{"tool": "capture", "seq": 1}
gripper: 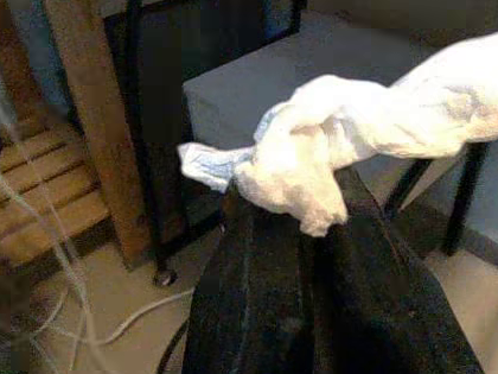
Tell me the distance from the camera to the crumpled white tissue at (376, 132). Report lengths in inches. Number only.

2.9

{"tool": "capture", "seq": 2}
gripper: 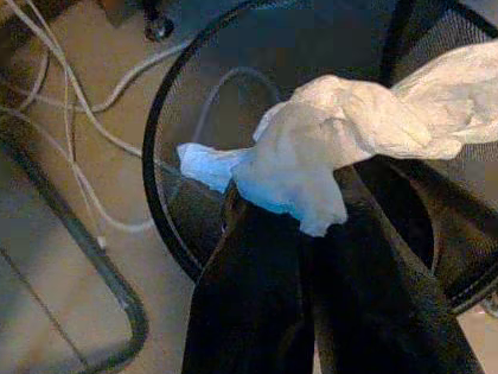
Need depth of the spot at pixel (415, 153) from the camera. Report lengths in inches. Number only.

3.3

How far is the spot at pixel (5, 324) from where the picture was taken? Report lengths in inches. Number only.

23.1

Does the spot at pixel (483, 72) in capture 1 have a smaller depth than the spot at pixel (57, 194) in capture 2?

yes

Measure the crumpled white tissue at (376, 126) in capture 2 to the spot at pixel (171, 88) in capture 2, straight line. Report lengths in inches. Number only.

10.3

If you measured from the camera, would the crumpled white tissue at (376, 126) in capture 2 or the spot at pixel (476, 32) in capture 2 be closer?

crumpled white tissue at (376, 126) in capture 2

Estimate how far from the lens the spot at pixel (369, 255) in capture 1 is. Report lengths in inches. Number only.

2.6

